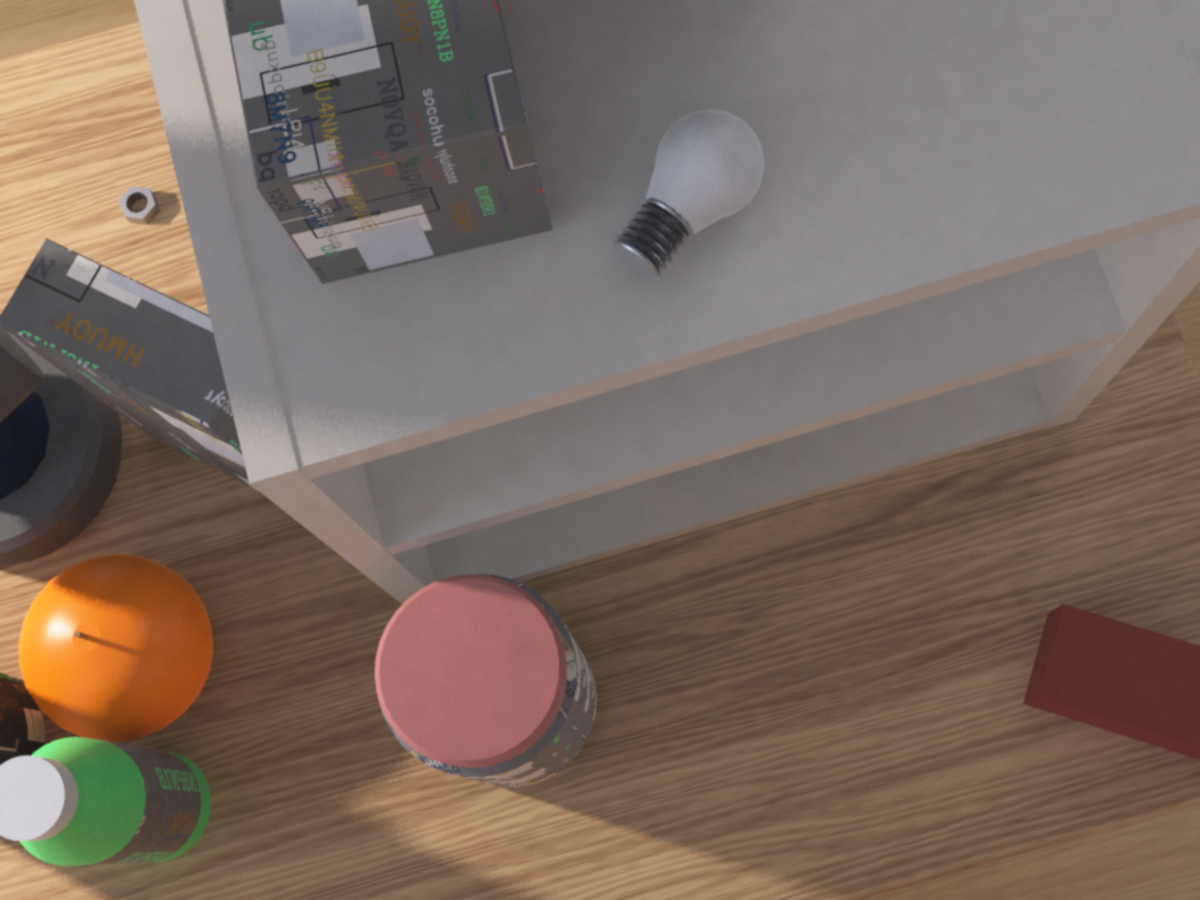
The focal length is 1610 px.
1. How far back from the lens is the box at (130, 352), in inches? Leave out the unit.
23.0
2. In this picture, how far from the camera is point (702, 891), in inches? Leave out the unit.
27.7
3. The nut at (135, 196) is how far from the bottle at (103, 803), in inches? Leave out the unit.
12.5
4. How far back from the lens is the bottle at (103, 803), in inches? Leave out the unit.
24.0
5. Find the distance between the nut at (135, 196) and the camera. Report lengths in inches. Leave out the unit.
31.2
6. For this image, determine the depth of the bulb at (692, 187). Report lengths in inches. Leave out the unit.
17.8
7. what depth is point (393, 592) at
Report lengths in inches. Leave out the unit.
26.7
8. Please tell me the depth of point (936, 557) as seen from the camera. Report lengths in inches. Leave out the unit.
28.8
